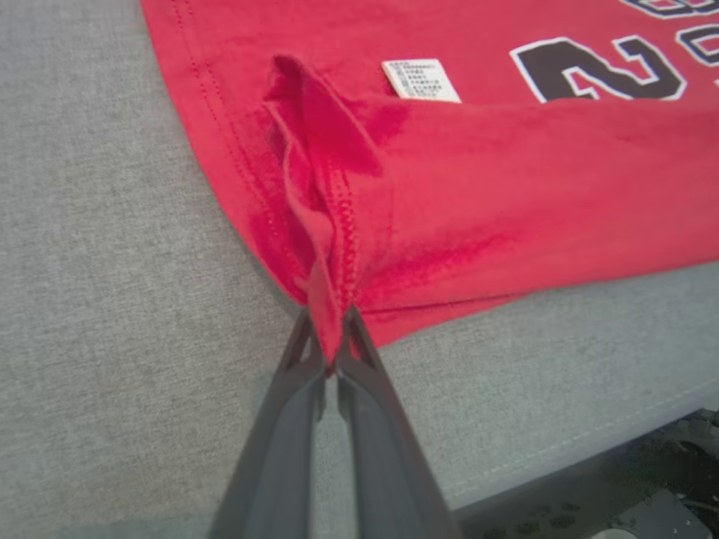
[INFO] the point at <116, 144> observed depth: 0.126 m
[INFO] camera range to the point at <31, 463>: 0.106 m
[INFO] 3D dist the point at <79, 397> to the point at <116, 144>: 0.087 m
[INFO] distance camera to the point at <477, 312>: 0.150 m
